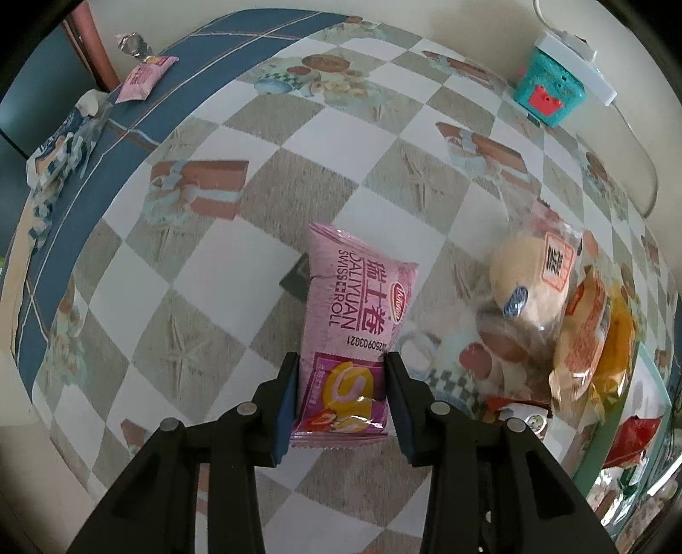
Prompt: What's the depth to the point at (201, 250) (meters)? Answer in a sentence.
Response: From the viewpoint of this photo, the point at (201, 250) is 0.146 m away.

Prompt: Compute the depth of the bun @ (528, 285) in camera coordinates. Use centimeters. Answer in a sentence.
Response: The camera sees the bun @ (528, 285) at a depth of 11.4 cm.

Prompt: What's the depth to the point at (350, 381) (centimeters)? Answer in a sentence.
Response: The camera sees the point at (350, 381) at a depth of 9.9 cm.

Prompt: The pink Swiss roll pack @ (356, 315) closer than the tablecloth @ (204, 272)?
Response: yes

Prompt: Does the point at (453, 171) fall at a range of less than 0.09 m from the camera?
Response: no

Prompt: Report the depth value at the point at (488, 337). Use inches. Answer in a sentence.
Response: The point at (488, 337) lies at roughly 5.7 in from the camera.

